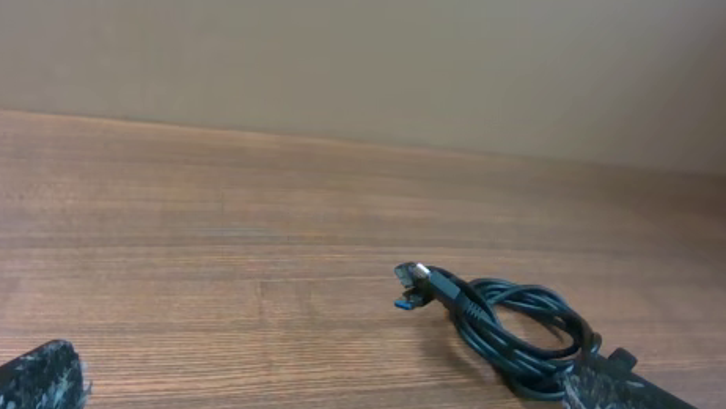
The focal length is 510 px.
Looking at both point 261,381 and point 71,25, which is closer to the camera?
point 261,381

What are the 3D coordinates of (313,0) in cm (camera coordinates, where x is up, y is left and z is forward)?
(22.7, 5.6, 56.0)

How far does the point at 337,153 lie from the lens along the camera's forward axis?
62.0cm

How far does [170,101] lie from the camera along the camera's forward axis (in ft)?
1.89

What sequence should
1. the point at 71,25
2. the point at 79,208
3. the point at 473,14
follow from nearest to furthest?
the point at 79,208, the point at 71,25, the point at 473,14

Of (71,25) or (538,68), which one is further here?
(538,68)

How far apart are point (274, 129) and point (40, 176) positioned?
27.3 centimetres

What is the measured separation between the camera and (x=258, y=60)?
0.58 m

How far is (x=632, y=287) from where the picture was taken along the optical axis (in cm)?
51.1

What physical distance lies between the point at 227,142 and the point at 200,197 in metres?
0.13

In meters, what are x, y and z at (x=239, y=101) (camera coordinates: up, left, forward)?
(0.123, 0.148, 0.599)

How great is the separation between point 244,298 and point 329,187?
0.20 metres

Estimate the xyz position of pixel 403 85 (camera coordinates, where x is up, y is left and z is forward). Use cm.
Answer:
(15.0, -5.0, 64.6)

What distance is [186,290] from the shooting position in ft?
1.18

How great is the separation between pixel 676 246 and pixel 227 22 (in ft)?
1.89

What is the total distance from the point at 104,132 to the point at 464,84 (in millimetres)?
440

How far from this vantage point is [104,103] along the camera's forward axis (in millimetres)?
554

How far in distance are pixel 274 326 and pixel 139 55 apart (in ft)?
1.19

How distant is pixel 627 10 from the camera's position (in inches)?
26.64

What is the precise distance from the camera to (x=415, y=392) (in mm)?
331

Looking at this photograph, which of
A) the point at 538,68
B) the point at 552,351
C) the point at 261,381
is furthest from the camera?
the point at 538,68

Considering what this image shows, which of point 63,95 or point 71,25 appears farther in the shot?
point 63,95

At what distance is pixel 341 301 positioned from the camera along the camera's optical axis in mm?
389
